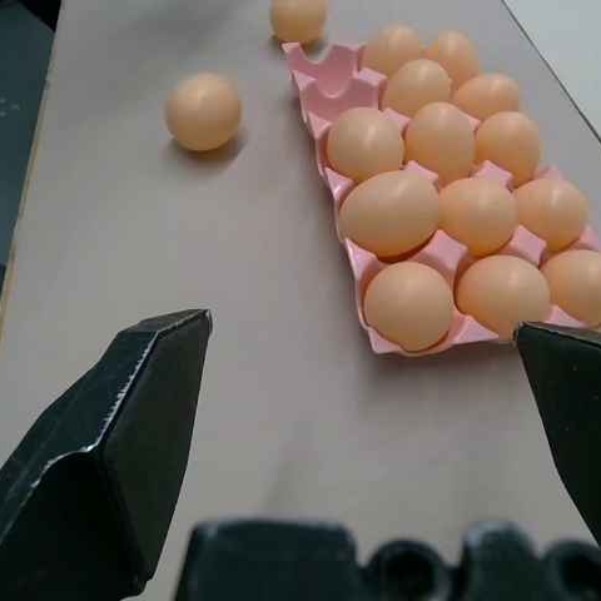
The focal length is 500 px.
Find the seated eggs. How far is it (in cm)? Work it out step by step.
Location: (437, 138)
Endpoints: (411, 119), (472, 163)
Size in the image = sqrt((472 - 411)^2 + (163 - 119)^2) = 75 px
True size ≈ 4.1 cm
Depth = focal length * true size / size in the image = 500 * 4.1 / 75 = 27.3 cm
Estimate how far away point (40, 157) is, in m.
0.270
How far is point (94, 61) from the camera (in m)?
0.327
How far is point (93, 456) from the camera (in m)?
0.056
